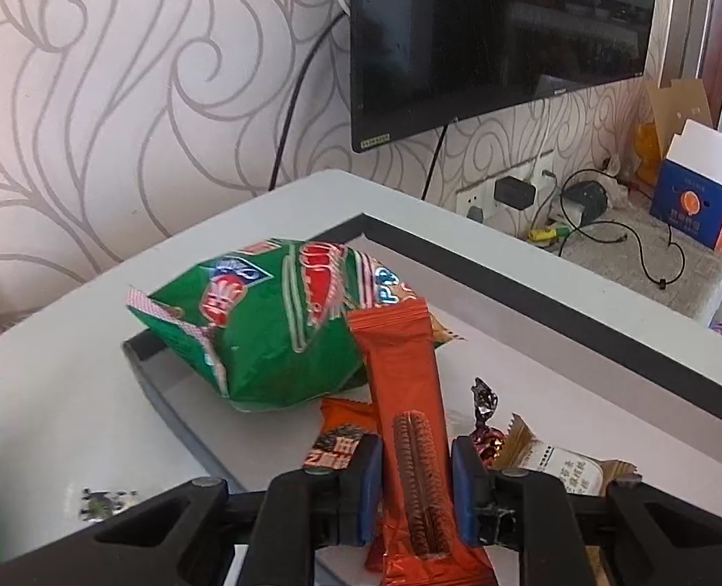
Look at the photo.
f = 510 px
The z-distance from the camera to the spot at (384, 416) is 16.3 cm.
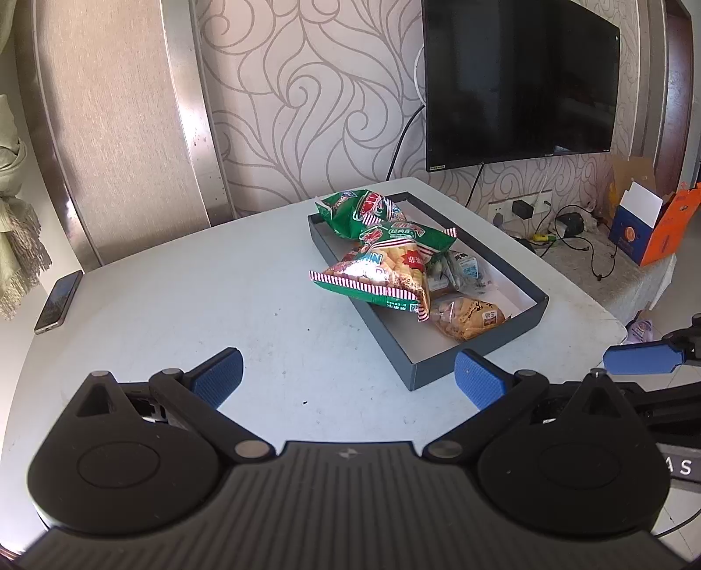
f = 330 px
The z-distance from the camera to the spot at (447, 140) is 69.6 cm.
